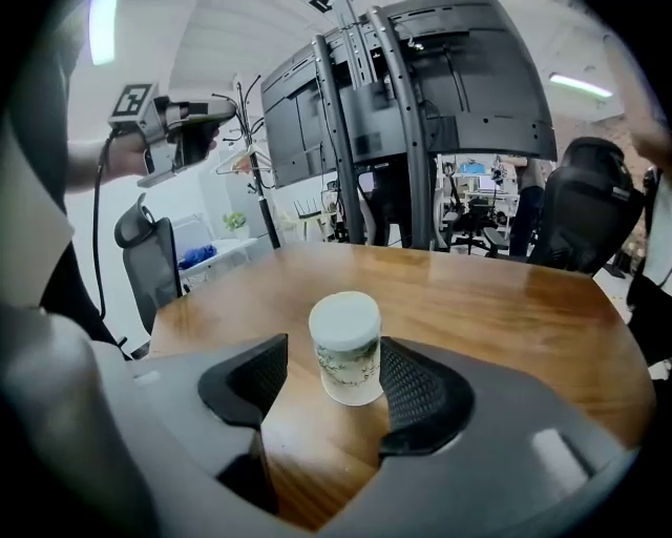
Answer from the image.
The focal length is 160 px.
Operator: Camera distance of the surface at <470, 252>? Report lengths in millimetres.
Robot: 1688 millimetres.
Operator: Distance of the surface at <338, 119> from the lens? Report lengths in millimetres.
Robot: 355 millimetres.
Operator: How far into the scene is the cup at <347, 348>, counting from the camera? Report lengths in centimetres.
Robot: 9.1 centimetres.
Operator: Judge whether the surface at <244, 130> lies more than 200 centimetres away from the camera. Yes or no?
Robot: No.
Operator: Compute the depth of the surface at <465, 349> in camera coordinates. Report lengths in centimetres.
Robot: 13.7 centimetres.
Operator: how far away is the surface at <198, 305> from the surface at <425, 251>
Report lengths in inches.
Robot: 23.7 inches.
